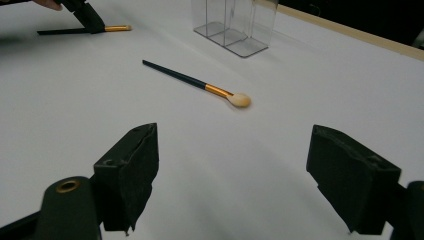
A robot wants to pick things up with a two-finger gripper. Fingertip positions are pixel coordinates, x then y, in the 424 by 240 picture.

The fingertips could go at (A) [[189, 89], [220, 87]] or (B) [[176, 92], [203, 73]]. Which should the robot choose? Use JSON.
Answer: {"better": "B", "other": "slips"}

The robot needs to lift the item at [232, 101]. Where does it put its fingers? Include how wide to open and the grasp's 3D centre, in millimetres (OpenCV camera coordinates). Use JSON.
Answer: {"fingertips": [[194, 96], [213, 81]], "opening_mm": 37, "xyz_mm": [-9, -38, 261]}

